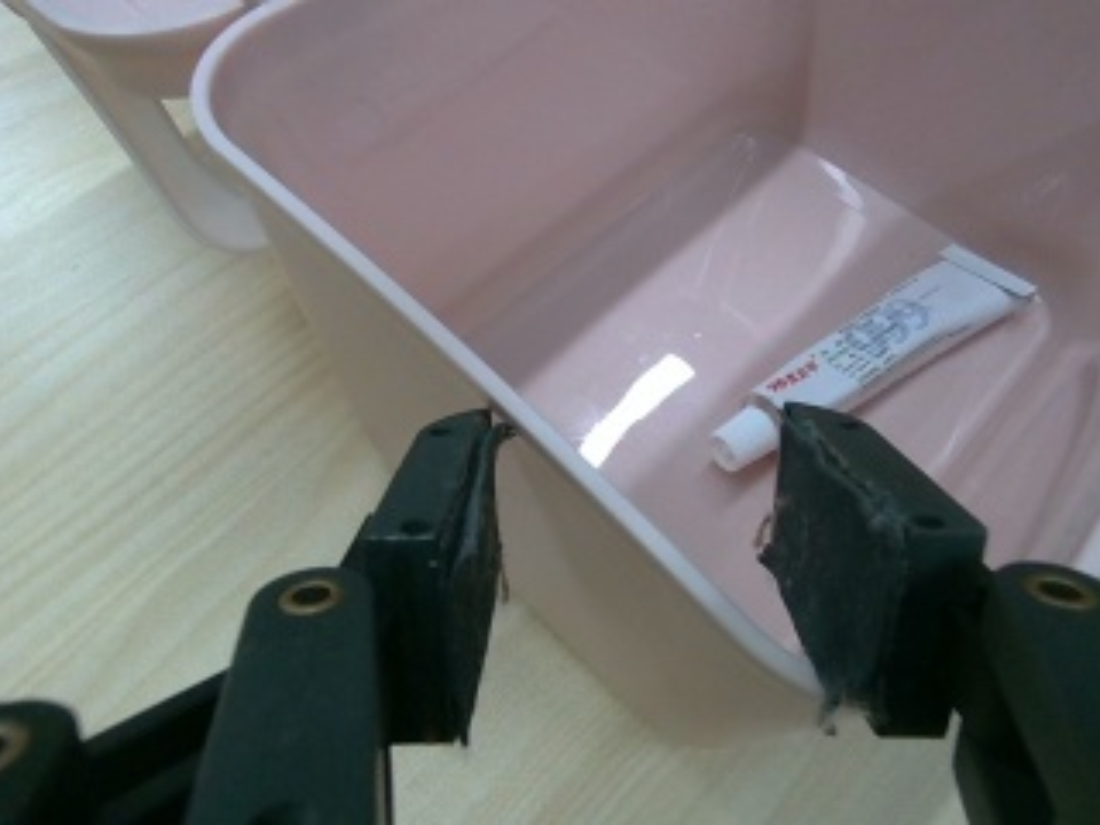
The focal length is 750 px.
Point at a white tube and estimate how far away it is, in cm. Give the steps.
Location: (964, 290)
Edge pixels: (846, 325), (883, 387)
Size in the image = sqrt((883 - 846)^2 + (387 - 325)^2) = 72 px
Physical size ≈ 2.2 cm
Distance = focal length * physical size / size in the image = 750 * 2.2 / 72 = 22.9 cm
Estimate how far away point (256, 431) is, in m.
0.233
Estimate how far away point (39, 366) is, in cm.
24.2
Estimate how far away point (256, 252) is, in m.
0.267
